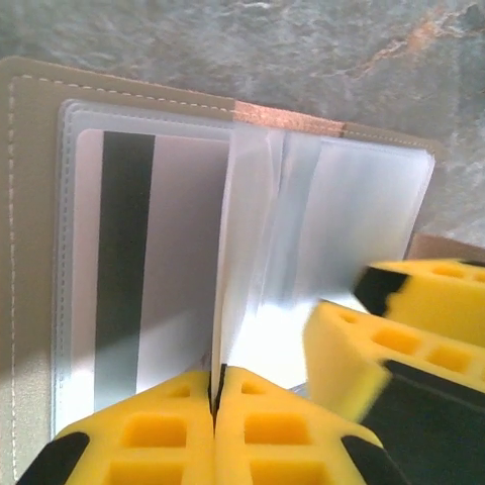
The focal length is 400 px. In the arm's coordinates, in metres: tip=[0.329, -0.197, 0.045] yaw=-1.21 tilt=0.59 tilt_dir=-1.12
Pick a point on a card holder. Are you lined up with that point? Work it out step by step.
Card holder: at (20, 213)
Where the gripper would land: (161, 333)
Error right in the image ≈ -0.029 m
Error up in the image ≈ 0.041 m
Image right, in the arm's axes = (cos(yaw), sin(yaw)) = (cos(-1.21), sin(-1.21)) = (0.353, -0.936)
Image up, in the arm's axes = (-sin(yaw), cos(yaw)) = (0.936, 0.353)
Move = error right × image right + error up × image up = -0.029 × (0.353, -0.936) + 0.041 × (0.936, 0.353) = (0.028, 0.042) m
Target = tip + move = (0.329, -0.197) + (0.028, 0.042) = (0.357, -0.155) m
Length of the move = √(0.028² + 0.042²) = 0.050 m
Lined up (within 0.02 m)? 0.050 ≥ 0.02, so no
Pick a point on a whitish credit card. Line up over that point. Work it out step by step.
Whitish credit card: at (184, 254)
Where the gripper would land: (161, 333)
Error right in the image ≈ 0.009 m
Error up in the image ≈ 0.022 m
Image right, in the arm's axes = (cos(yaw), sin(yaw)) = (cos(-1.21), sin(-1.21)) = (0.353, -0.936)
Image up, in the arm's axes = (-sin(yaw), cos(yaw)) = (0.936, 0.353)
Move = error right × image right + error up × image up = 0.009 × (0.353, -0.936) + 0.022 × (0.936, 0.353) = (0.024, -0.001) m
Target = tip + move = (0.329, -0.197) + (0.024, -0.001) = (0.353, -0.198) m
Length of the move = √(0.024² + (-0.001)²) = 0.024 m
Already lined up (within 0.02 m)? 0.024 ≥ 0.02, so no
